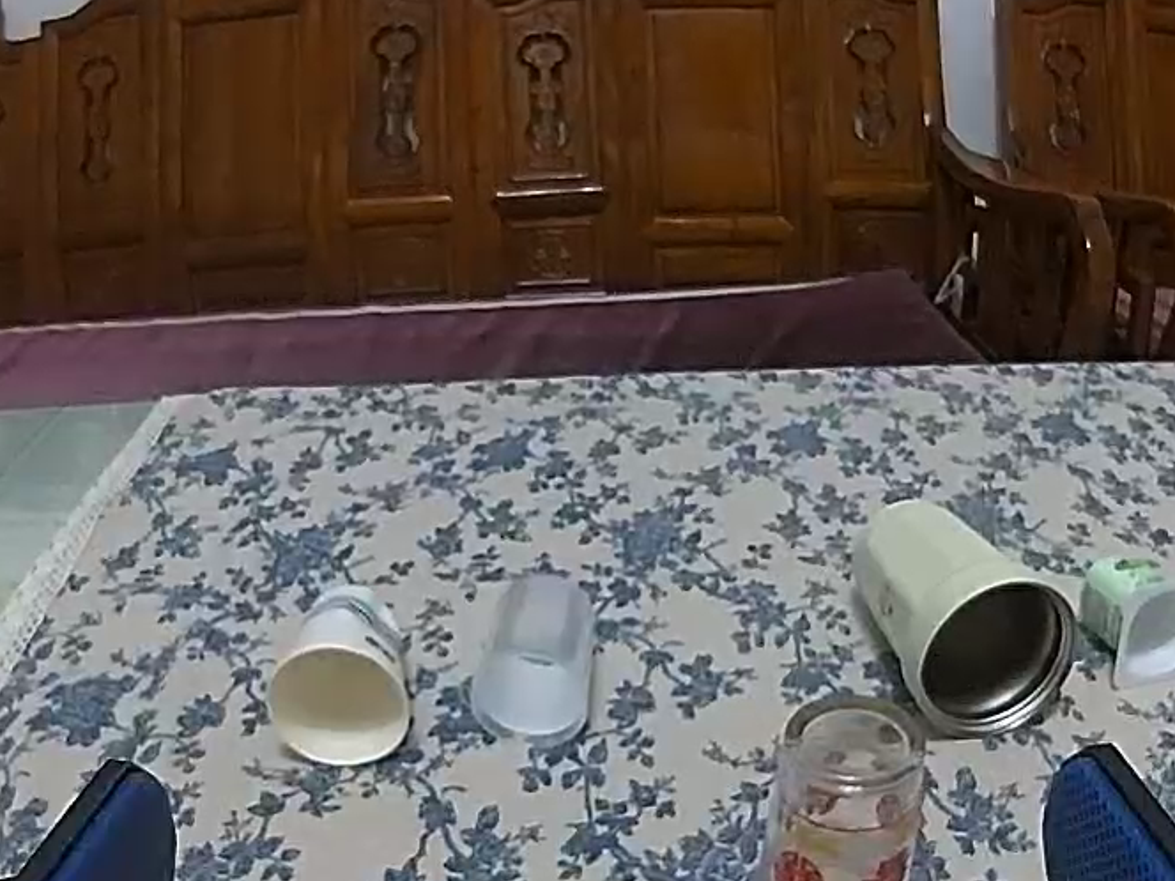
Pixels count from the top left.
Operator: With x set to the white paper cup at pixel (347, 676)'s center column, would img[:, x:] contain the cream steel tumbler's center?
Robot: yes
Operator: Shifting the cream steel tumbler which way, right or left in the camera view, would widen the horizontal gap between it and the white paper cup at pixel (347, 676)?
Robot: right
Operator: In a list sorted by increasing x-coordinate, would an object exactly at the image centre come after or before the small green-white cup at pixel (1144, 618)?
Robot: before
Operator: If you packed items into a bag while scanning the picture left to right, would the small green-white cup at pixel (1144, 618) go in after the frosted plastic cup at pixel (538, 657)?
Robot: yes
